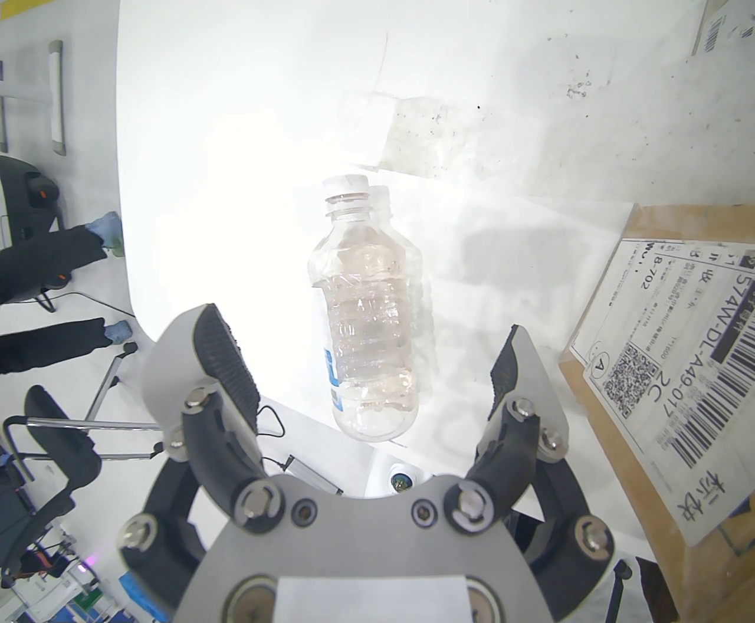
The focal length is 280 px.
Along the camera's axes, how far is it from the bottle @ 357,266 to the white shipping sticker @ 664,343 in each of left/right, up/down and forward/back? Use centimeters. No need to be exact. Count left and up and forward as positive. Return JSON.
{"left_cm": -12, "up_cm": -4, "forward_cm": -7}

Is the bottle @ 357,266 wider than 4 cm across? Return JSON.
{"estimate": true}

